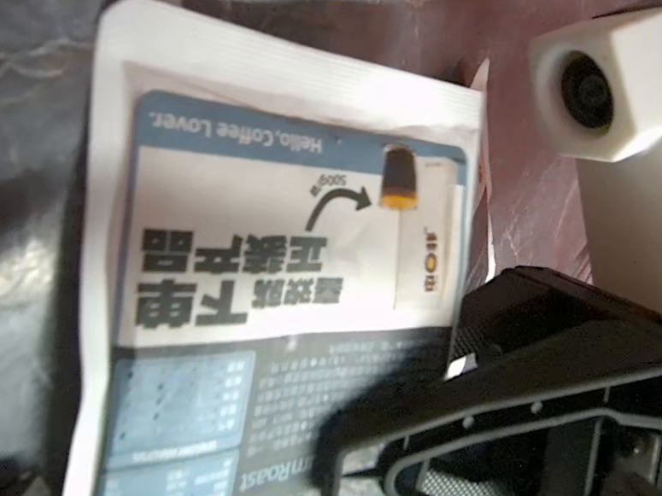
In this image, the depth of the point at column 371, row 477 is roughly 13.1 cm.
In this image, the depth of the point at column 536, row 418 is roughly 13.3 cm.
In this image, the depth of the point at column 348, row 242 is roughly 12.6 cm.
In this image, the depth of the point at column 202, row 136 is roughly 9.9 cm.
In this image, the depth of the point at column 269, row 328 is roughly 11.7 cm.
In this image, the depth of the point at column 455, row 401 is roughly 13.2 cm.
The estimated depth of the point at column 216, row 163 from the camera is 10.2 cm.
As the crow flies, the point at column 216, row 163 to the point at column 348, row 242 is 3.7 cm.
